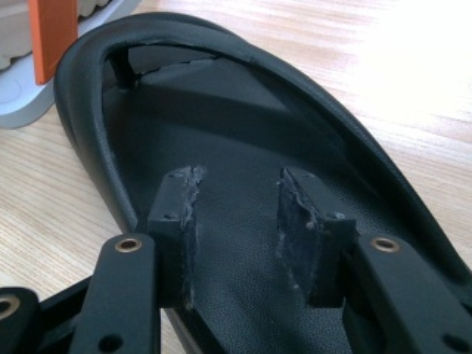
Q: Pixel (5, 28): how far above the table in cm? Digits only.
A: 3.6
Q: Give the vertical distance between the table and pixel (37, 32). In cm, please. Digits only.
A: 3.8
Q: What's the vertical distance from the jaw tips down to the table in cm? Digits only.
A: 3.7
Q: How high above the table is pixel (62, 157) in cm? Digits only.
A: 0.0
